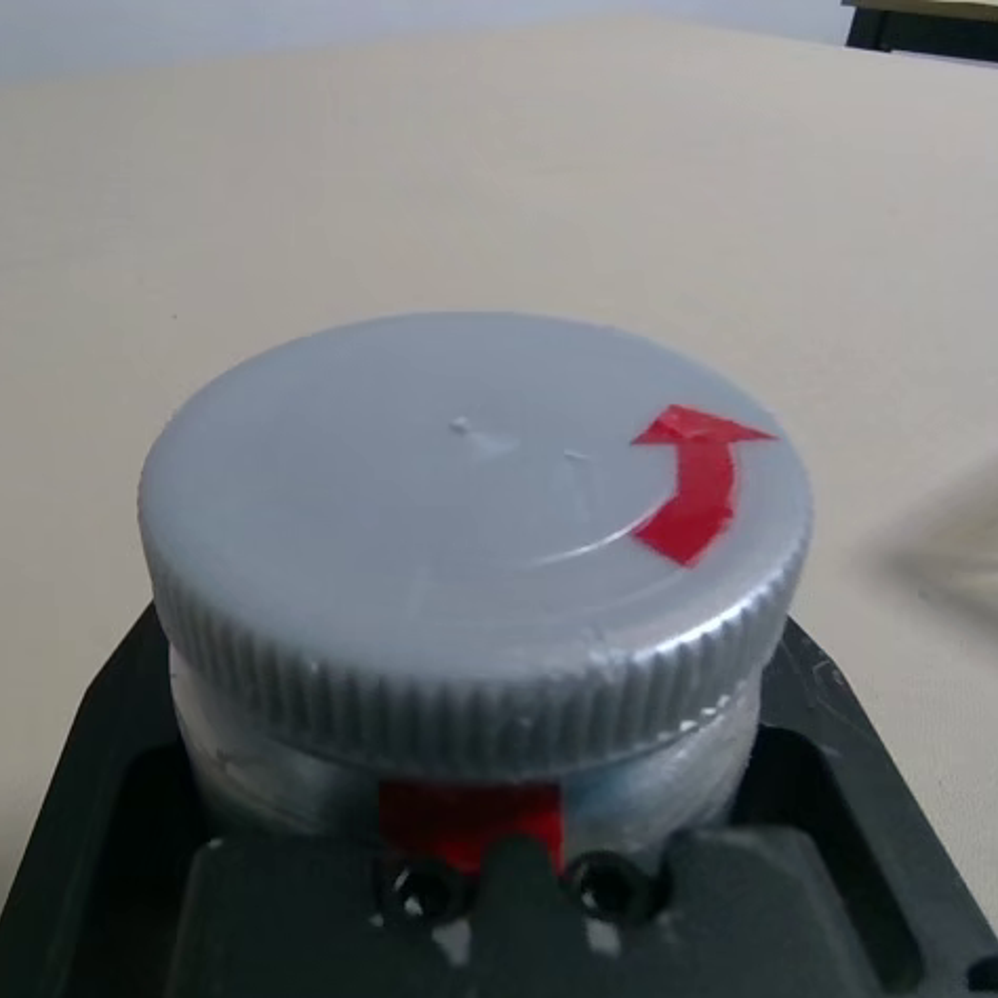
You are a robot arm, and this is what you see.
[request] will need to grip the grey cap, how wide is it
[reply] ~5.4 cm
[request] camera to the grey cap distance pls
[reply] ~6.6 cm
